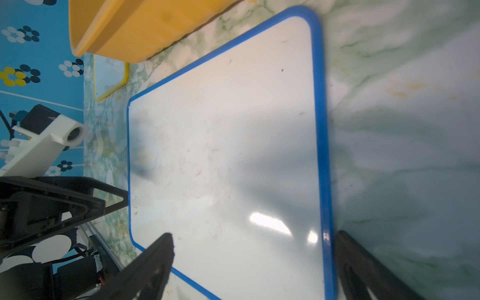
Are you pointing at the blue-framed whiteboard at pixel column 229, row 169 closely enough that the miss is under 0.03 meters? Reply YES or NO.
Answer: YES
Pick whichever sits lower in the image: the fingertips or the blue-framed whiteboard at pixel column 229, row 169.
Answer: the fingertips
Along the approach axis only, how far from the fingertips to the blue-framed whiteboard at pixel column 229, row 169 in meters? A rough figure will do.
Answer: 0.06 meters
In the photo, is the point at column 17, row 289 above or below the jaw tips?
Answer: below
